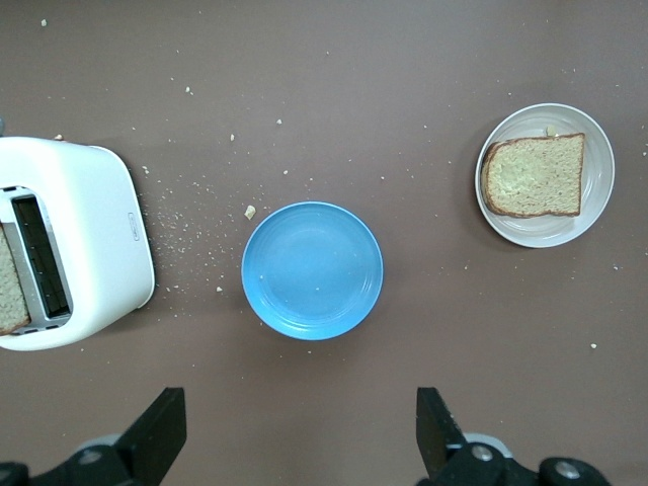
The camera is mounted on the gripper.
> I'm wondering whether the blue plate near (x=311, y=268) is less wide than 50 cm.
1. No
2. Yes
2.
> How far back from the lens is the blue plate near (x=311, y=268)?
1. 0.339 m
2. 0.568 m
2.
